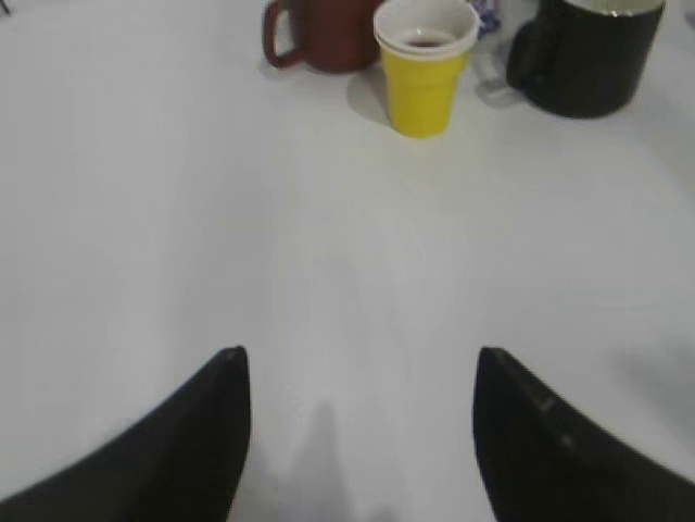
### Which is nearer to us in this shot, the spot at column 248, row 75 or the spot at column 368, row 454?
the spot at column 368, row 454

### At what distance from the camera does the spot at column 331, row 424 appear in centimetres? Roughly is fine.
approximately 29cm

### Length of the straight line joining the spot at column 558, row 184 and the spot at column 366, row 145 in centimetres? Roughly is fine.
approximately 14cm

### Distance of the spot at column 226, row 110 from camera < 20cm?
no

### quick q: the spot at column 366, row 145 under 20cm from the cam?
no

